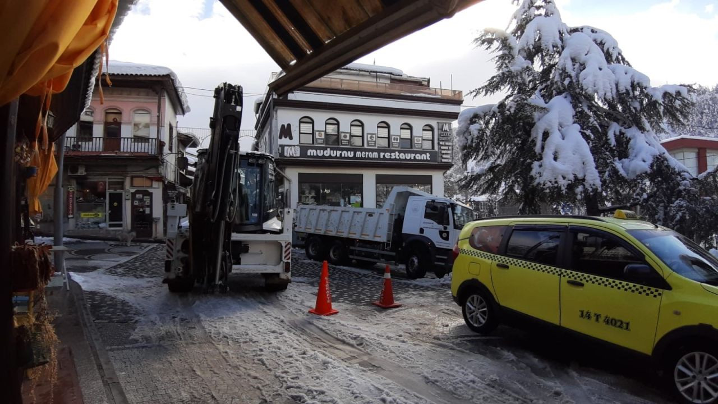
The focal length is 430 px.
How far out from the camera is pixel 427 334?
6461 mm

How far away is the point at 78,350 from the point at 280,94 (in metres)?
4.00

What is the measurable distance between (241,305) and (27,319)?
599cm

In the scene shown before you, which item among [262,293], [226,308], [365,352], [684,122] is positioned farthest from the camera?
[684,122]

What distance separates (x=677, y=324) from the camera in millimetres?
4129

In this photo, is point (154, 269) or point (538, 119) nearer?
point (538, 119)

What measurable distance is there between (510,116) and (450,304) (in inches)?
209

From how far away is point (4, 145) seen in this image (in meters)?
1.55

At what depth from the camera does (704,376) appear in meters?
3.94

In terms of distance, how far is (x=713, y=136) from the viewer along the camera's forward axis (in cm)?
3619

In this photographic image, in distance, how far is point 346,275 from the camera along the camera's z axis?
13.0 metres

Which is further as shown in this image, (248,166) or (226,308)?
(248,166)

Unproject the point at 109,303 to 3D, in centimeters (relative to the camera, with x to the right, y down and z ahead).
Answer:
(-467, 190, 801)

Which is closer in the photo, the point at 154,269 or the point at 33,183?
the point at 33,183

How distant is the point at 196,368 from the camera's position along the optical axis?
4.92m

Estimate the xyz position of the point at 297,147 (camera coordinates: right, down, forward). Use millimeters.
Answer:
(-3686, -3252, 25422)

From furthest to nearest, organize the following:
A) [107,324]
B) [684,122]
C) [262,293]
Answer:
[684,122]
[262,293]
[107,324]

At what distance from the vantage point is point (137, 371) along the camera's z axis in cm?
479

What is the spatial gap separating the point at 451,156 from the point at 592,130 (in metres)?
16.9

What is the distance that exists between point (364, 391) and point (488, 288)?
8.72ft

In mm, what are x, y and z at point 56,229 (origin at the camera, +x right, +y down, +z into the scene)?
(-6844, 616, 9688)

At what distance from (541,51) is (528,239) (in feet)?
24.9

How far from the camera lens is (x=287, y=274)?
905 centimetres
